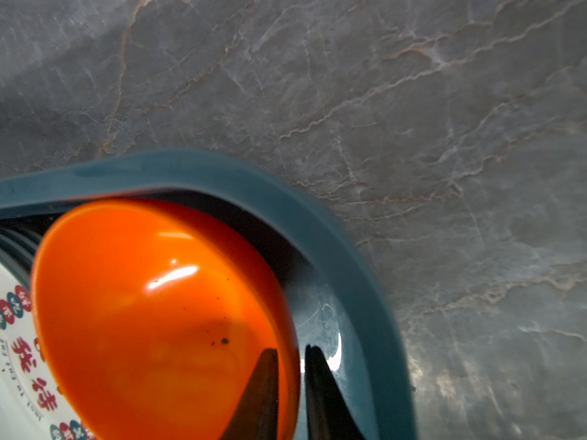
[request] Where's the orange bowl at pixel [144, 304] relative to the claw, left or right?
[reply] Left
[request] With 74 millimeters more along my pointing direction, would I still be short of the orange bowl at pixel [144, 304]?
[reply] No
